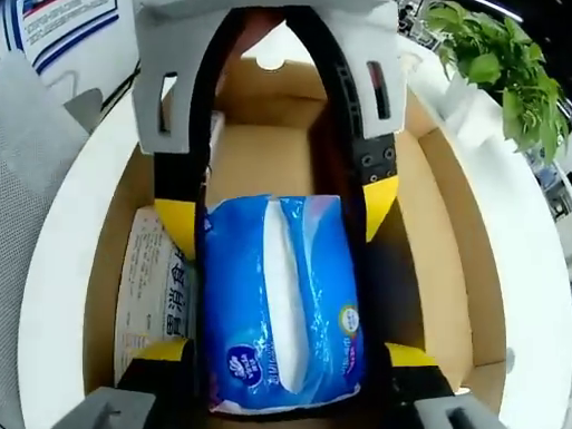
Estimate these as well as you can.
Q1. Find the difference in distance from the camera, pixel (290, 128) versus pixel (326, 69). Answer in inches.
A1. About 7 inches.

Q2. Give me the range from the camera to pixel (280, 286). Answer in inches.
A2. About 5 inches.

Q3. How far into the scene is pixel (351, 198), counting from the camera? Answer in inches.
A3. About 5 inches.

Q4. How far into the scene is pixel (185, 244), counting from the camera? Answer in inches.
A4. About 4 inches.

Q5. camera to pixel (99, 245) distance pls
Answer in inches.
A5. About 3 inches.

